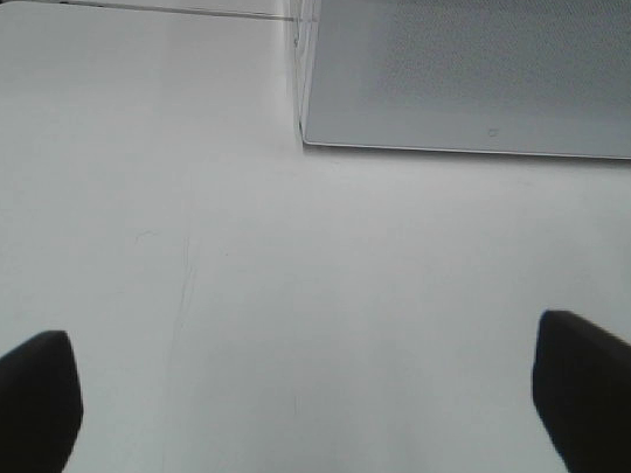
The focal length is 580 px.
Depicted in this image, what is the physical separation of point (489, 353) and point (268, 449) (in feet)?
0.571

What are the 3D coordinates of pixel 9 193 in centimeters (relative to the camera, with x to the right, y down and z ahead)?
(-25.5, -3.6, 48.2)

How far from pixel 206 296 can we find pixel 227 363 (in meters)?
0.059

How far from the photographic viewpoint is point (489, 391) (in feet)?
1.334

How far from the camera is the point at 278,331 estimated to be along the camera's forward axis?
0.421 meters

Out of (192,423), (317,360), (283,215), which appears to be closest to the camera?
(192,423)

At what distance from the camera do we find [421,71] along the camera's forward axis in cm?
47.7

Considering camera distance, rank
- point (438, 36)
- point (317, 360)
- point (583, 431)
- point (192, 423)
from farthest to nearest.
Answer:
point (438, 36)
point (317, 360)
point (192, 423)
point (583, 431)

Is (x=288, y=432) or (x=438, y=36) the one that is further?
(x=438, y=36)

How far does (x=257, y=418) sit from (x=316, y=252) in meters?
0.145

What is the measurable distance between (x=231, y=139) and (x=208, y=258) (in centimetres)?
14.5

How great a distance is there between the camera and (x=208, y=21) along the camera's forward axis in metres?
0.682

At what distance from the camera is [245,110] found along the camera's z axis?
1.908 ft

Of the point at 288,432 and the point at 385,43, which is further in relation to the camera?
the point at 385,43

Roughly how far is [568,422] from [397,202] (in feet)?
1.342

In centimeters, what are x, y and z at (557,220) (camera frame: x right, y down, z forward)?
(21.6, -1.5, 51.9)

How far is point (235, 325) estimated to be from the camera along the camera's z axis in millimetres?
422

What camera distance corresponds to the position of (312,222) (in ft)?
1.615

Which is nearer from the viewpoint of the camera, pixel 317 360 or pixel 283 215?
pixel 317 360

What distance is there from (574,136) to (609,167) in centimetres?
6.2

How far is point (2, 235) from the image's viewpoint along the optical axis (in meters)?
0.454

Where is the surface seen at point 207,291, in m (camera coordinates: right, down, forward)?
(-0.082, 0.042, 0.438)

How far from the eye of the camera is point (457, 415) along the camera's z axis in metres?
0.394
